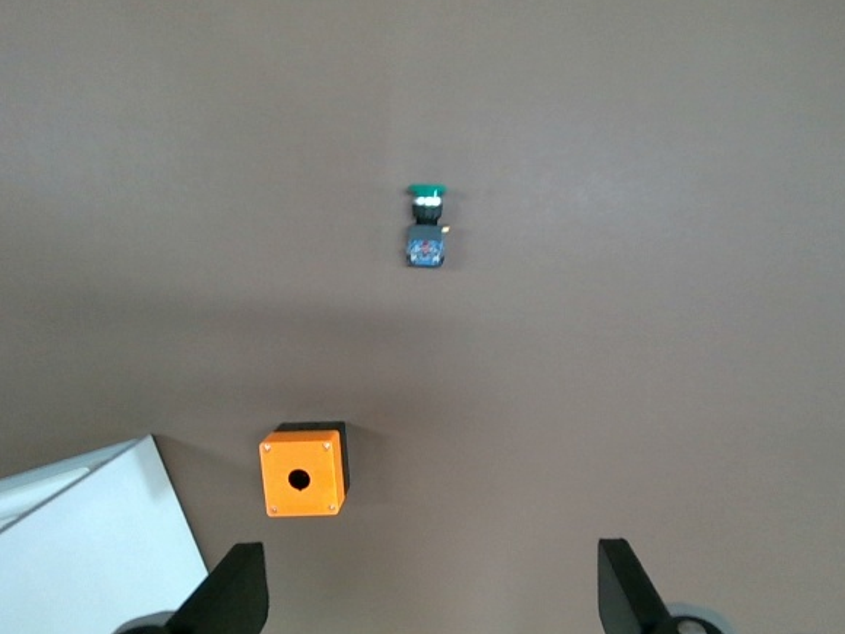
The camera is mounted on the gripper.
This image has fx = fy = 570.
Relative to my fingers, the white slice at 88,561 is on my left.
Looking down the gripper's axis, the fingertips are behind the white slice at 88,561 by 28.8 cm.
